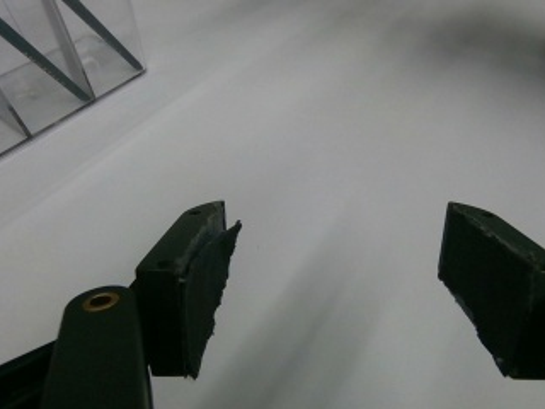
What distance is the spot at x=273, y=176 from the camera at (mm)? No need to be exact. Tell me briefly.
It's 214 mm away.
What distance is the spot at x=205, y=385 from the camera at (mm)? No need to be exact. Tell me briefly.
153 mm or so.
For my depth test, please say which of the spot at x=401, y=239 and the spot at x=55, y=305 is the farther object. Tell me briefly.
I think the spot at x=401, y=239.
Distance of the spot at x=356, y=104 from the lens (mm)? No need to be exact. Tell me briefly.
The camera is 253 mm from the spot at x=356, y=104.
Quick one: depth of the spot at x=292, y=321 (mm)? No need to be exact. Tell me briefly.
Around 169 mm.
